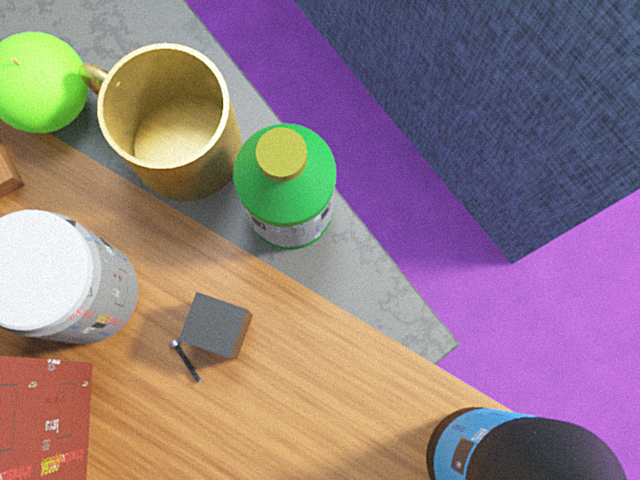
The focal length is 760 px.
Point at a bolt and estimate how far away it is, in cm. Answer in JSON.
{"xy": [184, 358], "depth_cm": 56.7}
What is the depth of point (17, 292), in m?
0.455
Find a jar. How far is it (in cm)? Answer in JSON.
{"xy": [62, 280], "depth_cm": 45.6}
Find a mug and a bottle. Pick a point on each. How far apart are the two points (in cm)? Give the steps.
Mug: pixel (168, 119), depth ≈ 60.4 cm
Bottle: pixel (286, 185), depth ≈ 46.5 cm
Offset across the image ≈ 11.8 cm
Depth offset = 60.4 − 46.5 = 13.9 cm
Total distance = √(offset across the image² + depth offset²) = √(11.8² + 13.9²) = 18.2 cm
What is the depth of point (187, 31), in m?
0.622
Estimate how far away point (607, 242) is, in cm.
145.7
